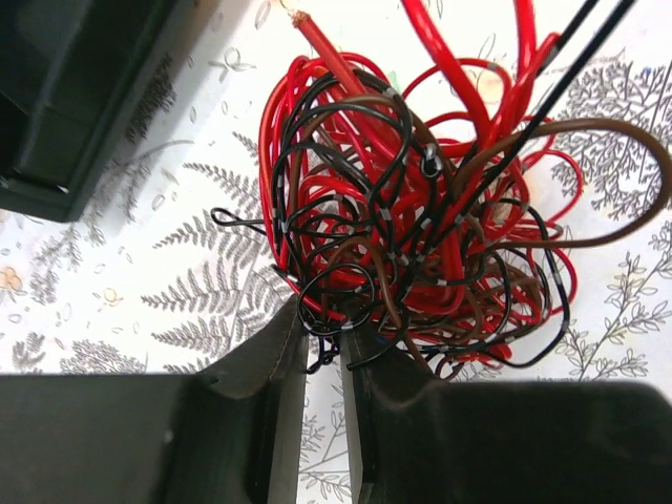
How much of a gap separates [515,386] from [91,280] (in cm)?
22.4

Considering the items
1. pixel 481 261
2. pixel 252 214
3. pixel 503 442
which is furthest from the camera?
pixel 252 214

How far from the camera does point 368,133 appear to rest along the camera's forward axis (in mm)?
107

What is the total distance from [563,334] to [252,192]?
0.138 m

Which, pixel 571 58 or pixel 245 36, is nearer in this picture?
pixel 571 58

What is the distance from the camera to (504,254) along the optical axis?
0.151m

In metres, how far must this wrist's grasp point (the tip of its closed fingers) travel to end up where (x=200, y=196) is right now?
0.080

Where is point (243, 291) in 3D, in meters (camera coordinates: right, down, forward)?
(-0.039, 0.016, 0.190)

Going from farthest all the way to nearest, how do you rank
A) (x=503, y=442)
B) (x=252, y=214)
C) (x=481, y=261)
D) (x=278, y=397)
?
1. (x=252, y=214)
2. (x=481, y=261)
3. (x=278, y=397)
4. (x=503, y=442)

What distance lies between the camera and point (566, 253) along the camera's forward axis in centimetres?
15.2

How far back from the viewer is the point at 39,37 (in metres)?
0.185

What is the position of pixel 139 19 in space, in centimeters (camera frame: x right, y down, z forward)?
(-6.3, -7.9, 13.7)

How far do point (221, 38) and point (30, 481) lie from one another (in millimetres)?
175

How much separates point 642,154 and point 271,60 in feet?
0.458

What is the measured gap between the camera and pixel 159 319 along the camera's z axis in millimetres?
206

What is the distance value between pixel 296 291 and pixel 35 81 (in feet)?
0.549

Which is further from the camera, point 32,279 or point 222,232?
point 32,279

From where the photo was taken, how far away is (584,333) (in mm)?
157

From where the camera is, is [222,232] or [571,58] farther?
[222,232]

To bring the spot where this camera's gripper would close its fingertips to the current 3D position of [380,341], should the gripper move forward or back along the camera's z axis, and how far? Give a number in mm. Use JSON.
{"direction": "back", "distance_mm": 52}

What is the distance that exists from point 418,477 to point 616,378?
0.517 ft

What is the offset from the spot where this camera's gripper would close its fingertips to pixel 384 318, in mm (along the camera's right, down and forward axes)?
(18, 0, -29)

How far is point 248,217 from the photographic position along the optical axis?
18.1cm

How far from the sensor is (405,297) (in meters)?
0.125

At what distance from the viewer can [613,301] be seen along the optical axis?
152 millimetres

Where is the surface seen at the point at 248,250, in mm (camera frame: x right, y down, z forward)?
(-36, -2, 185)

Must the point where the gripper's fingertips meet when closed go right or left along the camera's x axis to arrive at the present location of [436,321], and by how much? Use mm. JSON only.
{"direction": "right", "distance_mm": 37}
